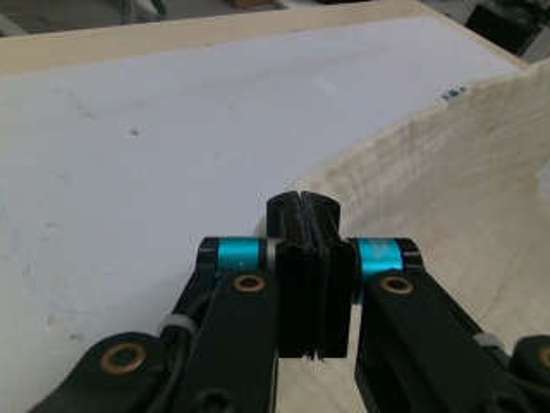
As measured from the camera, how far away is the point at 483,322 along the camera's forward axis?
0.22 metres

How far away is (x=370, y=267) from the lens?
84mm

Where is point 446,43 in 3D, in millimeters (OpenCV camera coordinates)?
(233, -221, 513)

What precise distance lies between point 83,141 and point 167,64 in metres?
0.12

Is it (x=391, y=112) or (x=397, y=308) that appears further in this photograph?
(x=391, y=112)

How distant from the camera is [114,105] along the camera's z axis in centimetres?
27.0

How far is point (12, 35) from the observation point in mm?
1292

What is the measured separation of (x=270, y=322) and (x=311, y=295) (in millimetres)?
24

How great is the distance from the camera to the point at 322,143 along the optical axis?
0.977 feet

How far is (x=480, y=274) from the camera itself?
0.24m

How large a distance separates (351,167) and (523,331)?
154mm

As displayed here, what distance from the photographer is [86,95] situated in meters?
0.27

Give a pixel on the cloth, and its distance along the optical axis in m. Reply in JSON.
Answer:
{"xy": [501, 172], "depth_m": 0.265}

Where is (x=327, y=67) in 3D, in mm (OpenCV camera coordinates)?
(54, -142, 385)

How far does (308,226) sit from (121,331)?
0.12m

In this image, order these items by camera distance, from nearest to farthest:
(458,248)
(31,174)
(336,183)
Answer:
(336,183)
(31,174)
(458,248)

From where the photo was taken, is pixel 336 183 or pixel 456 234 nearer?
pixel 336 183

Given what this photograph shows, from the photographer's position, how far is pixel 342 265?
3.19 inches
